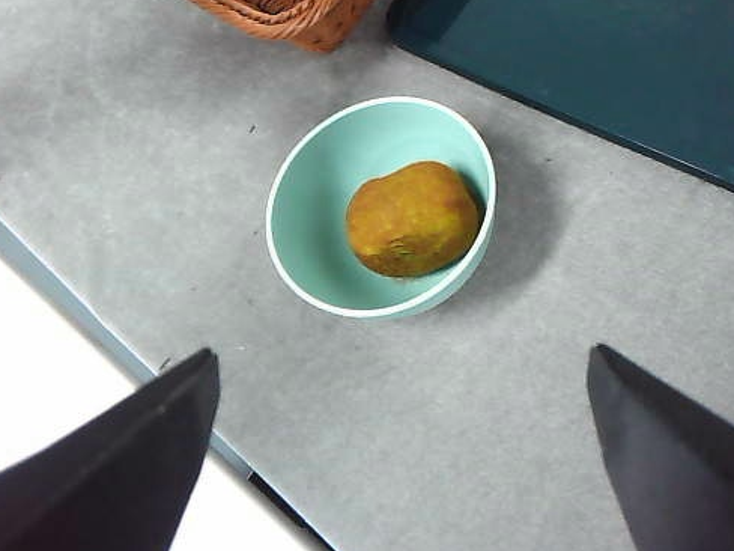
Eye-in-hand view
Question: Would the hand remain short of the golden-brown fruit @ (412,219) following a 48 cm forward move along its axis?
1: No
2: Yes
Answer: 1

Question: Figure out whether the bowl @ (304,223) lies left or right of the hand.
1: right
2: left
Answer: 2

Question: Forward distance along the approach axis, fingertips to the bowl @ (304,223)?
1: 23.5 cm
2: 39.9 cm
Answer: 1

Question: How far left or right should I steer the arm to line up with the golden-brown fruit @ (412,219)? Answer in centimeters.
Answer: right: 0.4 cm

